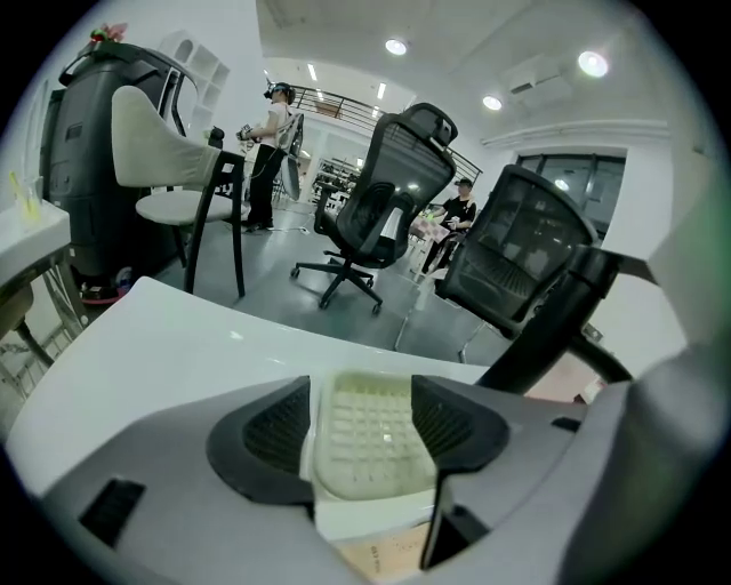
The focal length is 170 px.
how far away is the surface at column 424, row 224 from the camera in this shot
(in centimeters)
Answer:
178.9 centimeters
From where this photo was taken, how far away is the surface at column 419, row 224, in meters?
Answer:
1.792 meters
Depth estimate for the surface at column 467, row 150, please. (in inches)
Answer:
164.0 inches
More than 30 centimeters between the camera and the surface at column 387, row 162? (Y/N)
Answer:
Y
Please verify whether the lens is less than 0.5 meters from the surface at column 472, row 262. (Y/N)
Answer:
N
